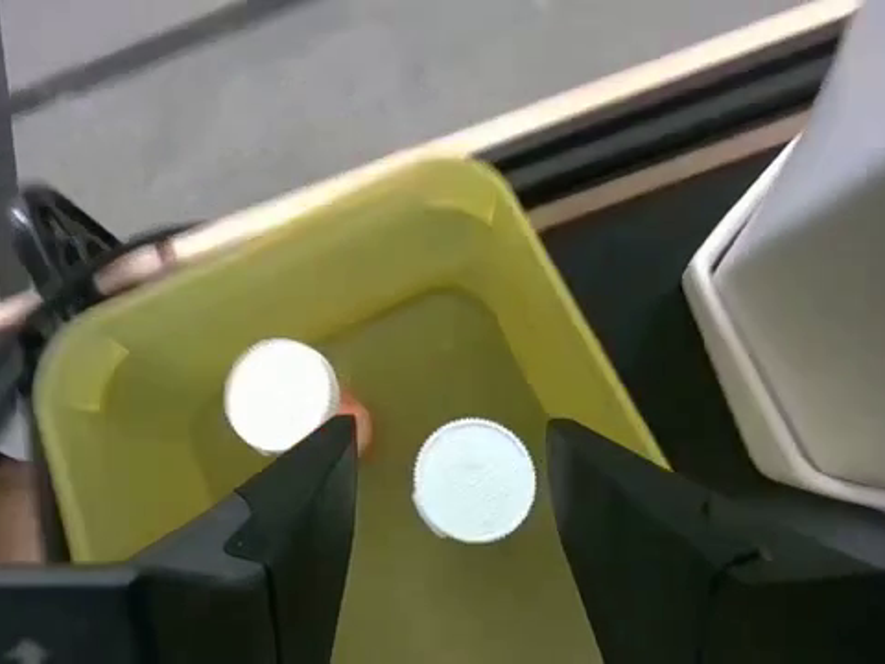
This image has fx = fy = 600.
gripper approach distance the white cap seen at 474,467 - 2.2cm.
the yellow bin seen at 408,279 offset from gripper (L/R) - Left 0.8cm.
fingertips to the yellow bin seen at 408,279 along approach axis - 10.8cm.
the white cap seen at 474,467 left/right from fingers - Right 0.7cm.
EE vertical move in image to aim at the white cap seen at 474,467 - Down.
